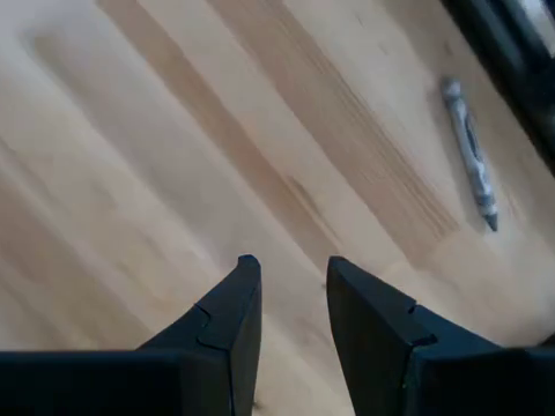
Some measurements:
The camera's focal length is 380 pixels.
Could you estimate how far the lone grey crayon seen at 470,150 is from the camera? 0.217 metres.
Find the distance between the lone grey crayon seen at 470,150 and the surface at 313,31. 0.110 metres.
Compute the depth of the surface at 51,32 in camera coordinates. 0.187 metres.
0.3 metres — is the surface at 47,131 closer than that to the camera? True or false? True.
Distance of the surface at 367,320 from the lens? 0.076 metres.
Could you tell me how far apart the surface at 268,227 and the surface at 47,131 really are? 0.131 metres.
